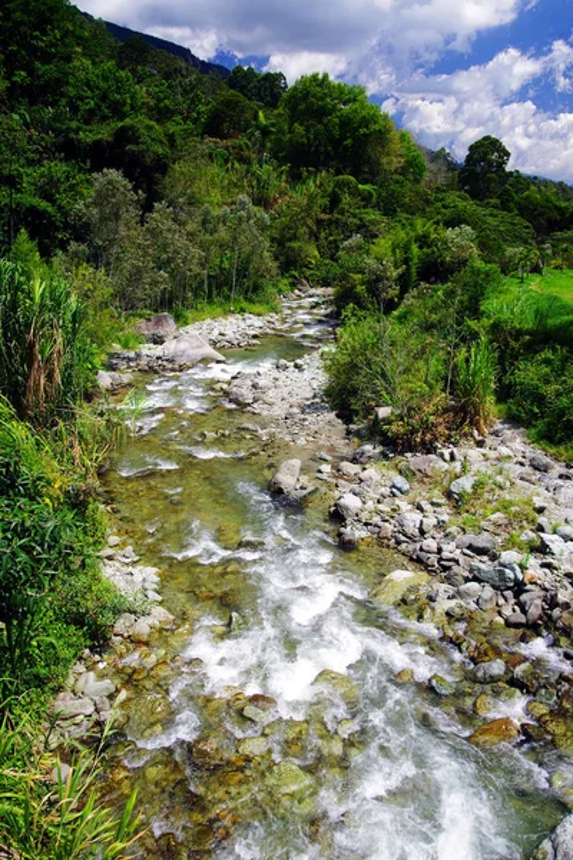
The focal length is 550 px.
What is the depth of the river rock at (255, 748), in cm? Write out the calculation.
Edges: (237, 747), (269, 747)
Real span ~ 33.9 cm
Apparent span = 269 - 237 = 32 px
Depth = focal length * real span / apparent span = 550 * 33.9 / 32 = 582.7 cm
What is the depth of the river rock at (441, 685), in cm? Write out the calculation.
Edges: (429, 679), (453, 693)
Real span ~ 34.3 cm
Apparent span = sqrt((453 - 429)**2 + (693 - 679)**2) = 28 px
Depth = focal length * real span / apparent span = 550 * 34.3 / 28 = 673.8 cm
